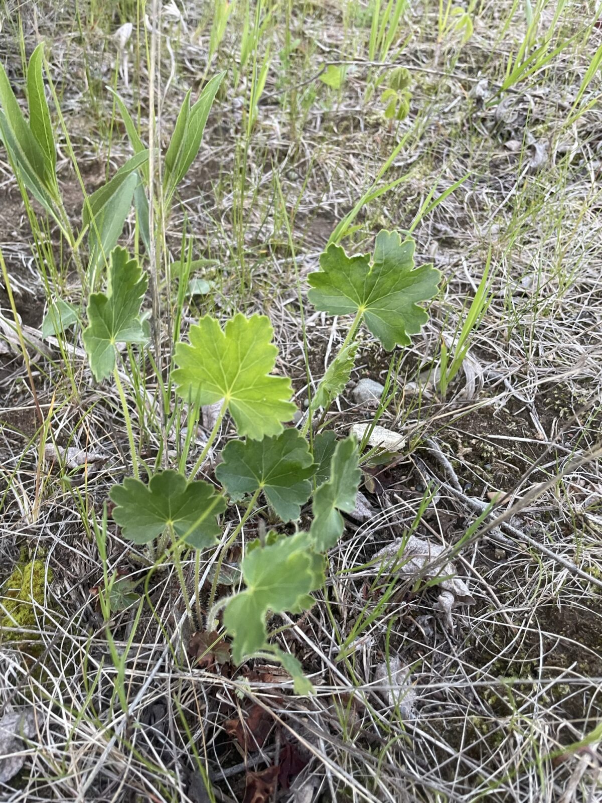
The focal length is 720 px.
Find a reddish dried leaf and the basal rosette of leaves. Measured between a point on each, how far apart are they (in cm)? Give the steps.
Reddish dried leaf: at (291, 763), depth: about 30.4 cm
Basal rosette of leaves: at (260, 433), depth: about 30.3 cm
Gap across the image: about 13.9 cm
Depth gap = 30.4 - 30.3 = 0.1 cm
Distance = sqrt(gap across the image^2 + depth gap^2) = sqrt(13.9^2 + 0.1^2) = 13.9 cm
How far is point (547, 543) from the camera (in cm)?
37.2
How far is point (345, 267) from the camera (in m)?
0.351
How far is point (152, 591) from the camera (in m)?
0.349
